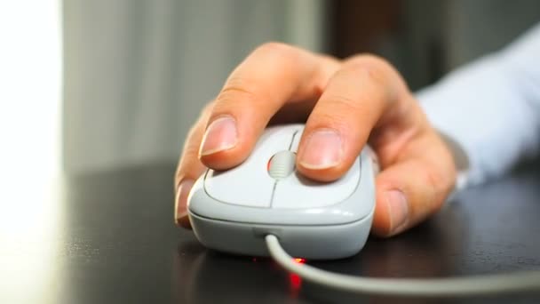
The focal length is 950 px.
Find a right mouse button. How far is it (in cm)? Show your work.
Pixel: (314, 190)
Endpoints: (272, 199), (359, 181)
Span in pixels = √((359 - 272)² + (199 - 181)²) = 89 px
True span ≈ 2.7 cm
Depth = focal length · true span / span in pixels = 950 · 2.7 / 89 = 28.8 cm
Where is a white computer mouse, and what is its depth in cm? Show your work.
Pixel: (283, 203)
Endpoints: (187, 201), (374, 204)
Span in pixels = √((374 - 187)² + (204 - 201)²) = 187 px
True span ≈ 5.7 cm
Depth = focal length · true span / span in pixels = 950 · 5.7 / 187 = 29.0 cm
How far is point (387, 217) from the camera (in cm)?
31.5
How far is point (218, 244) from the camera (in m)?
0.294
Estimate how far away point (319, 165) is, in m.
0.292
